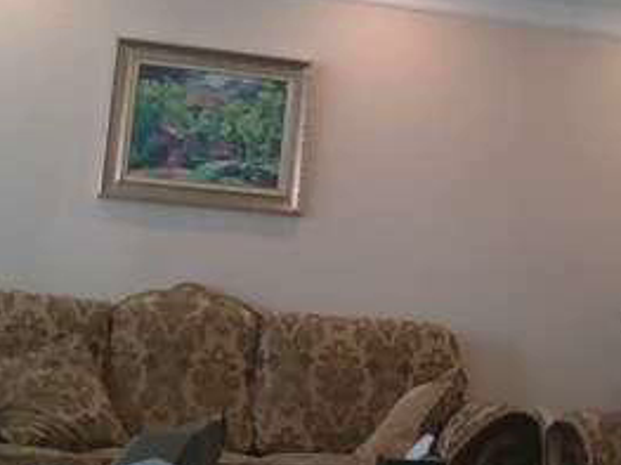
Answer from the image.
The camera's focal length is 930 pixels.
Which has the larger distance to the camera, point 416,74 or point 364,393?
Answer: point 416,74
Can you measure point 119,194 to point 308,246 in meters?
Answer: 0.74
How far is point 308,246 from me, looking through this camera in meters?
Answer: 3.62
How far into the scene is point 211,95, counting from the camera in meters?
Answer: 3.65
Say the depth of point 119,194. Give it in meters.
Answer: 3.56
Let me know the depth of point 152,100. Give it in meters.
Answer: 3.62
